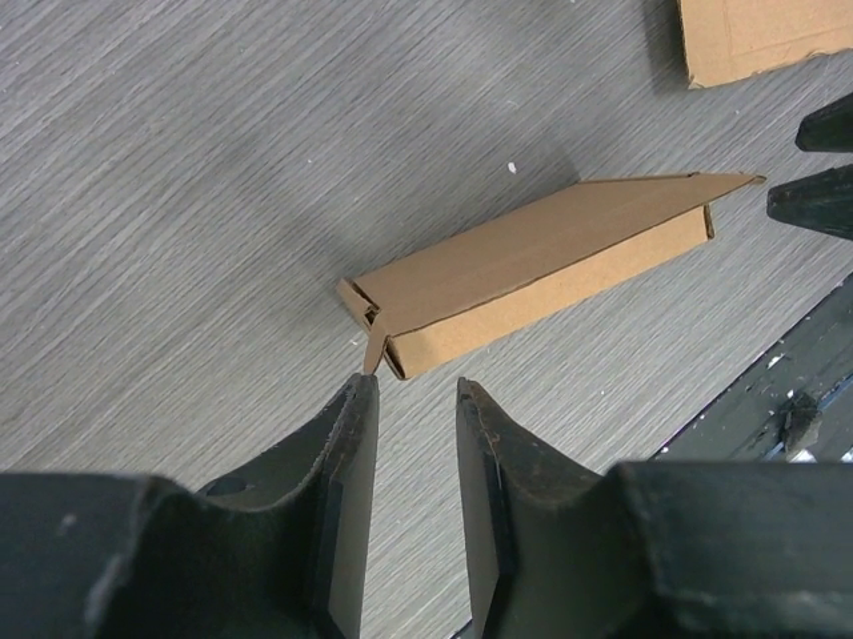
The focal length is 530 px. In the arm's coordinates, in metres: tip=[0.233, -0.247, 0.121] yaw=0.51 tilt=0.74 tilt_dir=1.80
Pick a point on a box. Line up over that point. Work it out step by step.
Box: pixel (445, 300)
Going straight down, the gripper lands at: (398, 365)
Gap right in the image: about 0.013 m
Gap up in the image: about 0.023 m
Image right, in the arm's axes = (cos(yaw), sin(yaw)) = (cos(0.51), sin(0.51)) = (0.873, 0.488)
Image up, in the arm's axes = (-sin(yaw), cos(yaw)) = (-0.488, 0.873)
Move = gap right * image right + gap up * image up = 0.013 * (0.873, 0.488) + 0.023 * (-0.488, 0.873) = (0.000, 0.026) m
Goal = tip + move = (0.233, -0.247) + (0.000, 0.026) = (0.233, -0.221) m
Length of the move = sqrt(0.000^2 + 0.026^2) = 0.026 m
Lined up before the move (within 0.02 m)? 0.026 >= 0.02, so no
